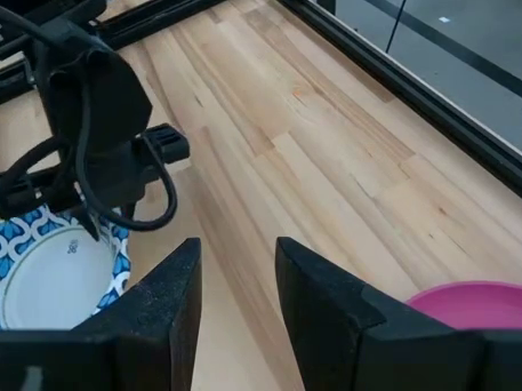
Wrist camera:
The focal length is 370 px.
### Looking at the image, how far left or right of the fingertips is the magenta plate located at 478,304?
It comes to 19.8 cm right.

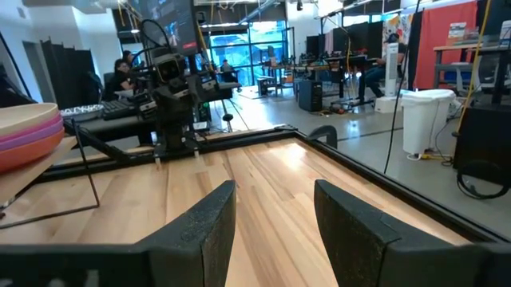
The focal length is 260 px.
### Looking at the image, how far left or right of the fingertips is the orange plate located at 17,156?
It comes to 28.9 cm left.

